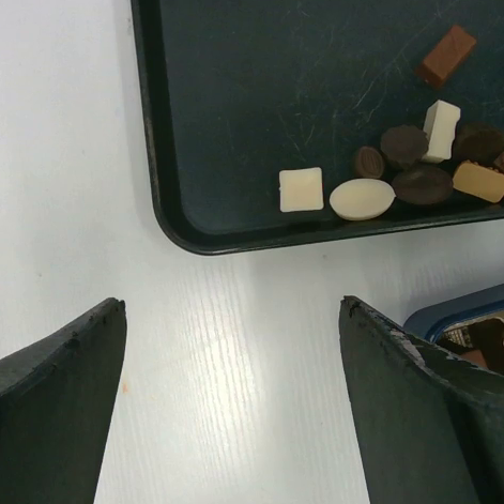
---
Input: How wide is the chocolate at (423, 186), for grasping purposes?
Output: Around 26 mm
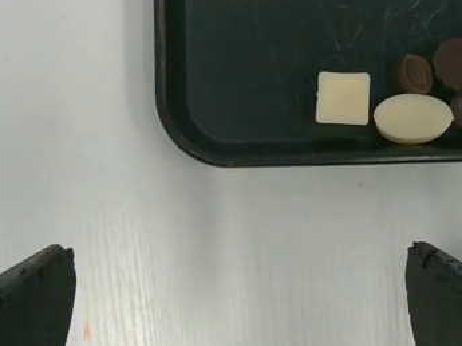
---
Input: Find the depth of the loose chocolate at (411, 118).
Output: Around 304 mm
